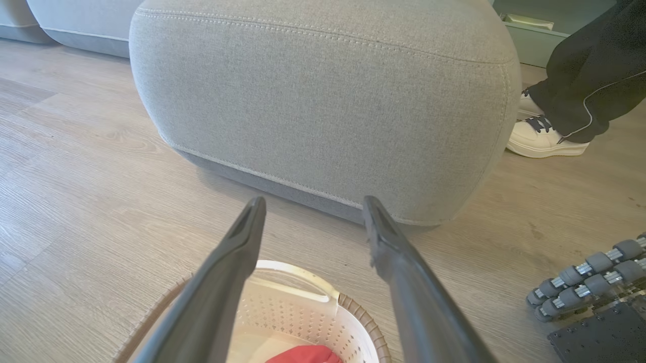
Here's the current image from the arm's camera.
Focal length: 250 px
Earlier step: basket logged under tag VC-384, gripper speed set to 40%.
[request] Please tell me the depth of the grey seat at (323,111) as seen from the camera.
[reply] about 29.6 centimetres
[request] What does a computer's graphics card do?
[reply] It processes and renders images for display on a screen.
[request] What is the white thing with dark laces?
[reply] It is a shoe on a person's foot.
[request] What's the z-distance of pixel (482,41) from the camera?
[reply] about 25.0 centimetres
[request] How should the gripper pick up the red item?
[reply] Reach in from above and pinch it gently
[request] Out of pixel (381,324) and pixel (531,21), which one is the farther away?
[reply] pixel (531,21)
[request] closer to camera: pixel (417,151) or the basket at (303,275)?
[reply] the basket at (303,275)
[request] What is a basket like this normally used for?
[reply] Holding laundry or household items
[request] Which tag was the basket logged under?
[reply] The basket was logged under tag VC-384.
